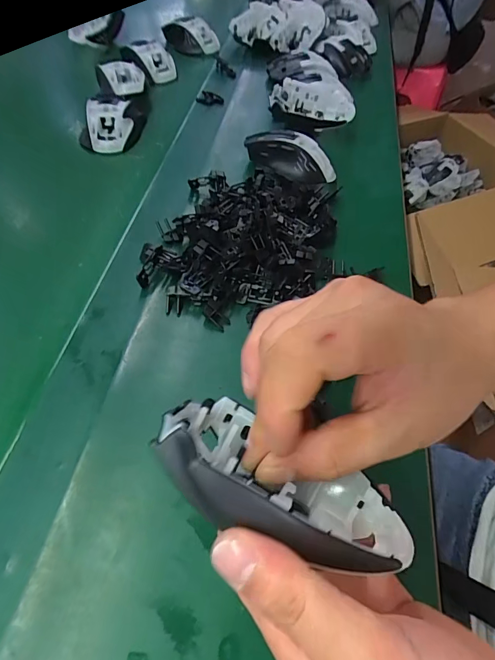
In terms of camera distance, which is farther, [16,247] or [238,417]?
[16,247]

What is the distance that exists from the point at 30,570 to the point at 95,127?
0.470 metres

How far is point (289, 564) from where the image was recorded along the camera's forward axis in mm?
145

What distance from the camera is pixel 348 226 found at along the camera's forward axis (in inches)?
20.09

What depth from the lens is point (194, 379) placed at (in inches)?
13.21

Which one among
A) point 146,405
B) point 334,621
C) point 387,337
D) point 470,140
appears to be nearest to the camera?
point 334,621

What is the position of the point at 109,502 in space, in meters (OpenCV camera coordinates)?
(-0.093, 0.117, 0.275)

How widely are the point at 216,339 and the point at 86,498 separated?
0.519 feet

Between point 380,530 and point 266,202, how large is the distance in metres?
0.331

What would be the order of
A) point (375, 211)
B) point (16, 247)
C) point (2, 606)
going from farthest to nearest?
point (16, 247) → point (375, 211) → point (2, 606)

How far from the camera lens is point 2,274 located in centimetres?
139.6

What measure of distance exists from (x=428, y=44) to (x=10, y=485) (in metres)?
1.405

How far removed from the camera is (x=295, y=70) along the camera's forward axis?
1.954 feet

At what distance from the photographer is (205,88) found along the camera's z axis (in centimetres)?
57.5

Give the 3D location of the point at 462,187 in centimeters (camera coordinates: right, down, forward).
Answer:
(56.6, -37.7, 107.7)

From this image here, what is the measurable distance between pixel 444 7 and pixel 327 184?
3.141 ft

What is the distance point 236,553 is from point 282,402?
0.056 metres

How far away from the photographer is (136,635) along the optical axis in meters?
0.235

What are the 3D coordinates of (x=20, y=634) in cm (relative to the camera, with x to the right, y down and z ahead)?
(-12.7, 17.1, 22.9)

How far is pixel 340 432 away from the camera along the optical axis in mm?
185

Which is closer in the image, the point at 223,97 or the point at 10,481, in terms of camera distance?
the point at 10,481

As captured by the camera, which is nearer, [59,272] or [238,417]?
[238,417]

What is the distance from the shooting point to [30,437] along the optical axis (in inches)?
11.45
